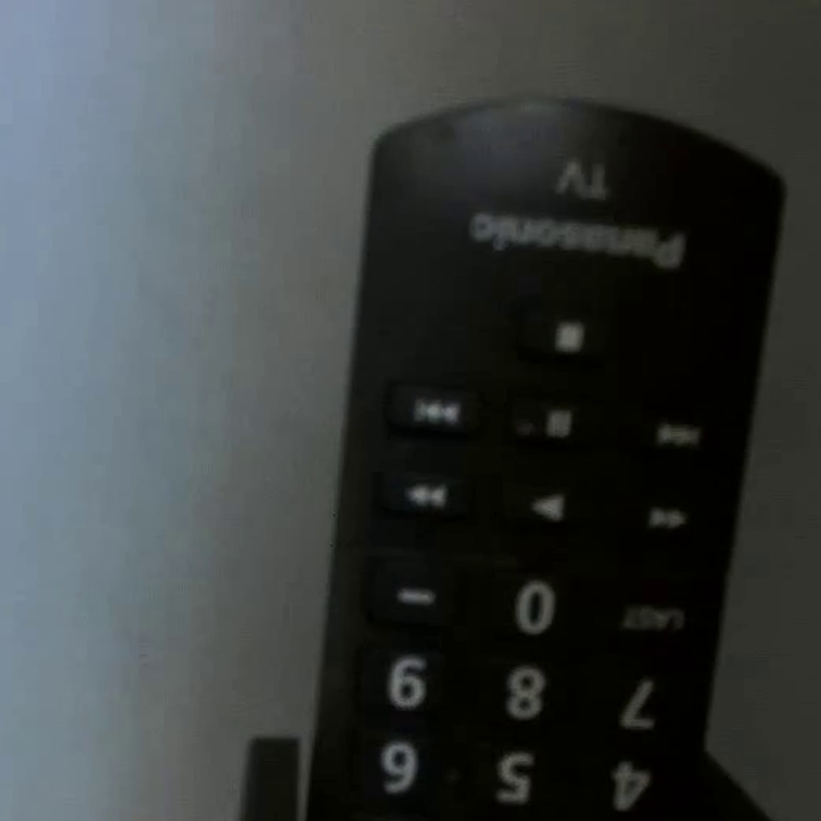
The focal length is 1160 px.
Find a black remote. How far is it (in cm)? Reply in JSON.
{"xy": [569, 240], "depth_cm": 13.3}
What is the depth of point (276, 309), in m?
0.23
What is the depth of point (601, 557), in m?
0.14
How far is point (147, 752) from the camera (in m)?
0.24
